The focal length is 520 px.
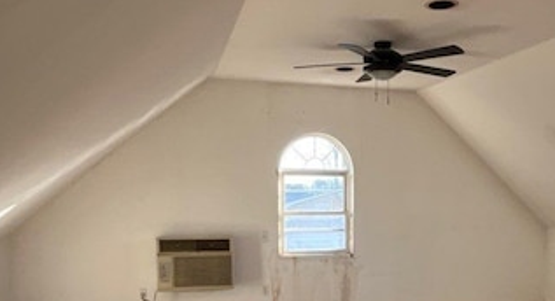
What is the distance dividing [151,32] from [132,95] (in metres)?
0.88

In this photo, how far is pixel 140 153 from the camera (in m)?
4.90

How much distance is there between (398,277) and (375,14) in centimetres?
311

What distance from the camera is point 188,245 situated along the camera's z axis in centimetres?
481

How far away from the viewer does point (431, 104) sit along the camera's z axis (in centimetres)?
541

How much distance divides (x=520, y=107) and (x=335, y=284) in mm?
2413

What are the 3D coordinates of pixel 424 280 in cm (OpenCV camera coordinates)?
(157, 139, 535)

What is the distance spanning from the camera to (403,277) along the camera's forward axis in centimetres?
530

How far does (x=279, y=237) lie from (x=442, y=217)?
1779 millimetres

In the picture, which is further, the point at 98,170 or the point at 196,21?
the point at 98,170

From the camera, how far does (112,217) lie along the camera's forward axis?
483 centimetres

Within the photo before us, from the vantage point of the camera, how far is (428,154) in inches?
215

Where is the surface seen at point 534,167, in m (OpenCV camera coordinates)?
(2.48, 0.16, 4.89)

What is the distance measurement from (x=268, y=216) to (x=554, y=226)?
3.23 metres

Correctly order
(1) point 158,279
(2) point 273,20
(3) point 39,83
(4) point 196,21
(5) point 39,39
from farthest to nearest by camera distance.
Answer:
1. (1) point 158,279
2. (2) point 273,20
3. (4) point 196,21
4. (3) point 39,83
5. (5) point 39,39

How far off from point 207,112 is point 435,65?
2.11 m

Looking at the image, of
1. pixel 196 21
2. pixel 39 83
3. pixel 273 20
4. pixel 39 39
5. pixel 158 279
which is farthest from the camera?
pixel 158 279

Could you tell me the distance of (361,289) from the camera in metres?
5.22

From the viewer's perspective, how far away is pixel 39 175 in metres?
3.15

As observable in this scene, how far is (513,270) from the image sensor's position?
18.3 feet

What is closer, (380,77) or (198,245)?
(380,77)

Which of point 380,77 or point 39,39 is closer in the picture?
point 39,39

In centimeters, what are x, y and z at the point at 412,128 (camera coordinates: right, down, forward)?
(143, -22, 544)
